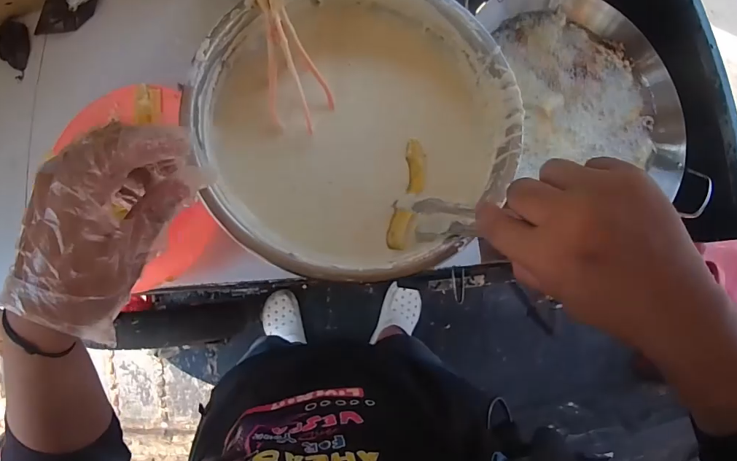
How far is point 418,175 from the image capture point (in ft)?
1.383

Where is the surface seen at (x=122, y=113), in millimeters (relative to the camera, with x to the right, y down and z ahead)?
(-266, -131, 423)

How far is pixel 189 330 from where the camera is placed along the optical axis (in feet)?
3.235

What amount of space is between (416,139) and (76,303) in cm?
32.5

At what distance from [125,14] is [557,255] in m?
0.548

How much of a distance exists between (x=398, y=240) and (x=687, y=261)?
25.7 cm

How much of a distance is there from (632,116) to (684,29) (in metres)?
0.252

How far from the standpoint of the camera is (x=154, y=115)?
0.430 m

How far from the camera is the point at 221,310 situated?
1067 mm

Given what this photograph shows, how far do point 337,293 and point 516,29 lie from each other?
0.992 meters

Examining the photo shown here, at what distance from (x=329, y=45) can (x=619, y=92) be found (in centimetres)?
54.7

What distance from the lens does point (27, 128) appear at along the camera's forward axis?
1.409ft

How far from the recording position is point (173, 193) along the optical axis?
0.249 meters

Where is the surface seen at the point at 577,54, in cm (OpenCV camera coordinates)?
(35.9, -30.7, 66.8)

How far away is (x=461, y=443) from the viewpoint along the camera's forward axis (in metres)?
0.308

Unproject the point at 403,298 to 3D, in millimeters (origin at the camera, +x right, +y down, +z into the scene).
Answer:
(111, 215, 1403)

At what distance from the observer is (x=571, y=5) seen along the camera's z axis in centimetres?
57.5

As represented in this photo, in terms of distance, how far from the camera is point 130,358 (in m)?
1.331
